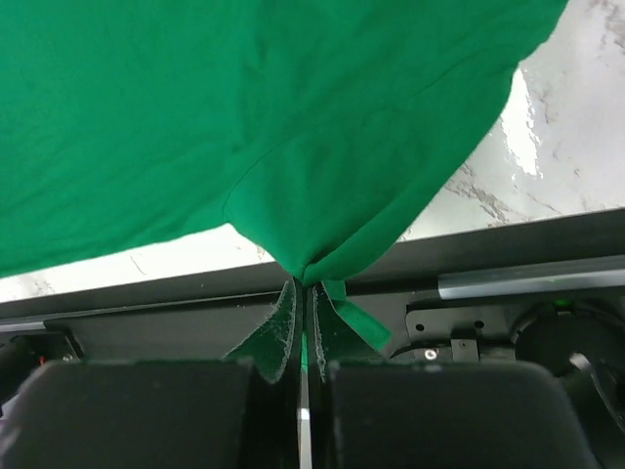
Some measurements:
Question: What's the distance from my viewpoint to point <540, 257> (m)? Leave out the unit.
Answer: 0.243

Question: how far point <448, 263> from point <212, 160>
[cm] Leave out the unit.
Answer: 18.7

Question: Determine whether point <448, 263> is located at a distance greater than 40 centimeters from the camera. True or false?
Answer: false

